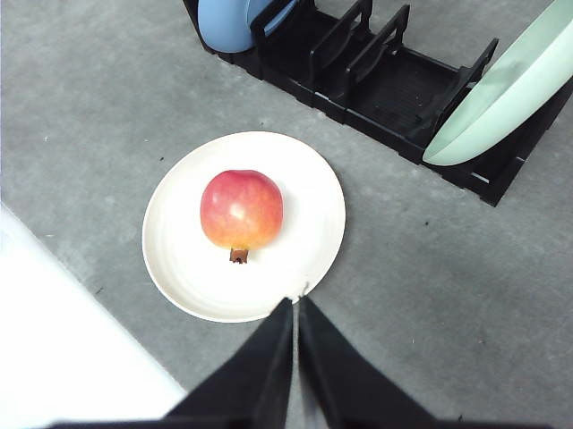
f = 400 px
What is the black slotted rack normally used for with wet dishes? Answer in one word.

drying

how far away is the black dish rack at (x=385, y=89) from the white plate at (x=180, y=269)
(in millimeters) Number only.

296

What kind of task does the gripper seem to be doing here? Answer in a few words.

handling kitchen items

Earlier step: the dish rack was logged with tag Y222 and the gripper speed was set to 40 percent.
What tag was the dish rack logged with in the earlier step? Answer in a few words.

Y222

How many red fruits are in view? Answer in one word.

one

